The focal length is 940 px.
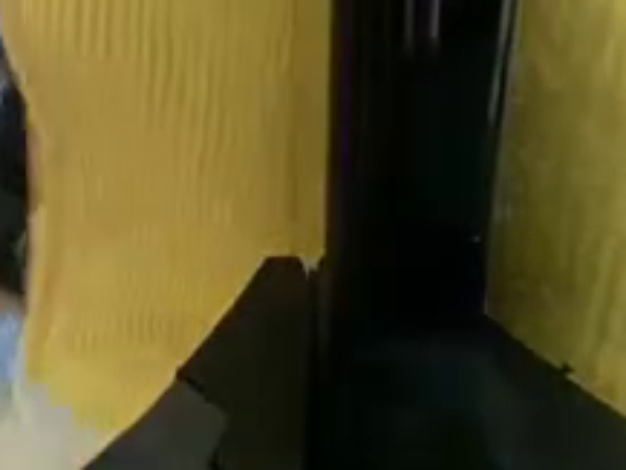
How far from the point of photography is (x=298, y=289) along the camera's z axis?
9.7 cm

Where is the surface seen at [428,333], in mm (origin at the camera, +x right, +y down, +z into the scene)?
(10, 8, 84)

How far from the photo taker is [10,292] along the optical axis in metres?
0.68

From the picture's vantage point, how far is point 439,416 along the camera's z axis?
7.3 centimetres

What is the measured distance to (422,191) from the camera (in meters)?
0.08

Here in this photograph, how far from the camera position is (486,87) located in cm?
8.0

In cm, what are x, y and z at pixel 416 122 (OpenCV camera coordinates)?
(0.9, -1.0, 8.0)

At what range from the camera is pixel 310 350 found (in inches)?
3.28

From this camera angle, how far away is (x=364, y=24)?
0.08 meters

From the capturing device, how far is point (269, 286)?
3.83 inches

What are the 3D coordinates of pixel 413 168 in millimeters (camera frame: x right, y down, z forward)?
(9, -6, 81)

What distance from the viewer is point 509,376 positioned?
78 millimetres
